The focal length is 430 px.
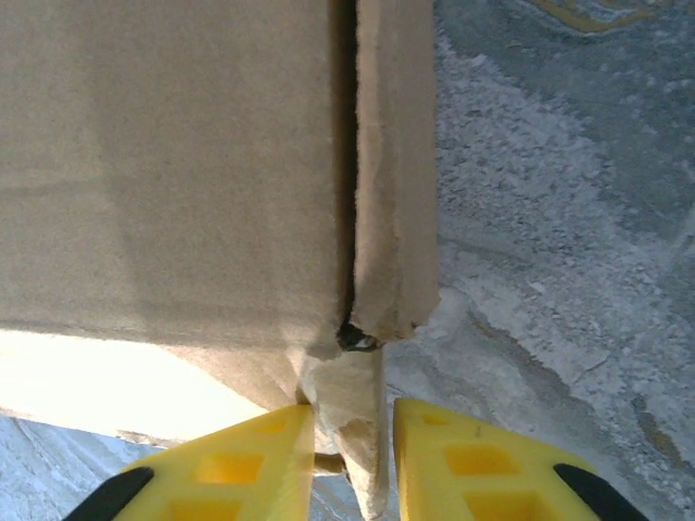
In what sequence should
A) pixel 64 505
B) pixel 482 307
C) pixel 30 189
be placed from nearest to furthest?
pixel 30 189
pixel 482 307
pixel 64 505

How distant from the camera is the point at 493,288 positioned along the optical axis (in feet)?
0.35

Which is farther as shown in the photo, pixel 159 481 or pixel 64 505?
pixel 64 505

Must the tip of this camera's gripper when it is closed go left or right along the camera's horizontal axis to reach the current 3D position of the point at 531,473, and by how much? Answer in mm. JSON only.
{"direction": "right", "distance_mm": 26}

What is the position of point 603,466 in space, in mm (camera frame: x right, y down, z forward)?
(61, 49, 100)

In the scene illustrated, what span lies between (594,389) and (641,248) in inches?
1.36

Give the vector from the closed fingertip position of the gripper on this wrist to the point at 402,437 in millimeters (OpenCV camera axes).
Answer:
(9, -2, -14)

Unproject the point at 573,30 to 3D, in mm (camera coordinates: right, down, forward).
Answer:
(52, -53, 97)

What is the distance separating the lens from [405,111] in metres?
0.07

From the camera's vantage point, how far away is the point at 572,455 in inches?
2.62

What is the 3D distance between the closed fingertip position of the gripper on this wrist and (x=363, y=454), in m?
0.007

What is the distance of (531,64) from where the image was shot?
10.1 cm

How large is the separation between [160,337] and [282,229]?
0.04 m

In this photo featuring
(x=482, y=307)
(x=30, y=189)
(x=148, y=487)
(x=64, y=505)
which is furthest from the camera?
(x=64, y=505)

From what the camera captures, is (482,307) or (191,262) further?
(482,307)

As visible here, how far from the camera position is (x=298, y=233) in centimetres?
6.9

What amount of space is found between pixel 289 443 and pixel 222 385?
1.34 inches

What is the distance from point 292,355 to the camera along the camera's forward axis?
0.254 feet

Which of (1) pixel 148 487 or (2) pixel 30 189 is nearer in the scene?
(1) pixel 148 487

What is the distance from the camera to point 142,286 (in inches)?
3.28

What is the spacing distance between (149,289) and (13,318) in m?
0.05

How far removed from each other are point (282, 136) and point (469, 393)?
0.268 ft

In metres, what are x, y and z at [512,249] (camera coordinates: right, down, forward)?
(0.040, -0.003, 0.105)

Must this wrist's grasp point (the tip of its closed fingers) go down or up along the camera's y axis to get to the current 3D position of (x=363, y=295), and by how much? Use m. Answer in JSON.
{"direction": "up", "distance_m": 0.030}

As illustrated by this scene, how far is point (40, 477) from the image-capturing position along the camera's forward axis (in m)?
0.18

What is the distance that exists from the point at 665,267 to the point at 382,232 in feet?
0.23

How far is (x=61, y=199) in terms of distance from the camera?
85mm
